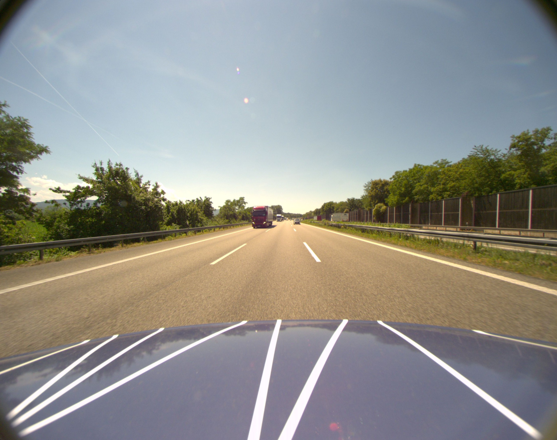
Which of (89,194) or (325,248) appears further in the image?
(89,194)

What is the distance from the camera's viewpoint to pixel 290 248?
423 inches

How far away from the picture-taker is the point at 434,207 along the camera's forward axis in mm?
37291

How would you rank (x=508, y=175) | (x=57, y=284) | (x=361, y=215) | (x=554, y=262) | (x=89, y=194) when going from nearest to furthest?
(x=57, y=284) < (x=554, y=262) < (x=89, y=194) < (x=508, y=175) < (x=361, y=215)

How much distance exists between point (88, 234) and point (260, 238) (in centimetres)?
1156

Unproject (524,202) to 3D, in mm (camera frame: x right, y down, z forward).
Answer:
(28646, -2251, 22871)

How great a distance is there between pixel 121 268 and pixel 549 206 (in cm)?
3673

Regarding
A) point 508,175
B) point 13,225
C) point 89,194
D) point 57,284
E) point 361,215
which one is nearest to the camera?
point 57,284

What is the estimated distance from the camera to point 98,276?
611 centimetres

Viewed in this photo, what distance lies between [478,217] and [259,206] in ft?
113

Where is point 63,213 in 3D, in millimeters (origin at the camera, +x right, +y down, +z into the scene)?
(-16157, -687, 14612)

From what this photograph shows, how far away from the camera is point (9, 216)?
10263mm

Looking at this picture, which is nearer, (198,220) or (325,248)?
(325,248)

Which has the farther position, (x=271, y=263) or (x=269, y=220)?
(x=269, y=220)

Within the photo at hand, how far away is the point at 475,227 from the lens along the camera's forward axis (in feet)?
97.9

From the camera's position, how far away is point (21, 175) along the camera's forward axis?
9.13 meters

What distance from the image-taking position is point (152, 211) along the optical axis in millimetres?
17624

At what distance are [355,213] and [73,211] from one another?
79876mm

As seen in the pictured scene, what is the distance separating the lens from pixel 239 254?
30.9 ft

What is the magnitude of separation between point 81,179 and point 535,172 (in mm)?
48340

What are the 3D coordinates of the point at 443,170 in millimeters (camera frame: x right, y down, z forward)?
(30233, -9571, 35987)

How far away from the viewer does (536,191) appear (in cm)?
2163

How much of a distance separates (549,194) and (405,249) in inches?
978
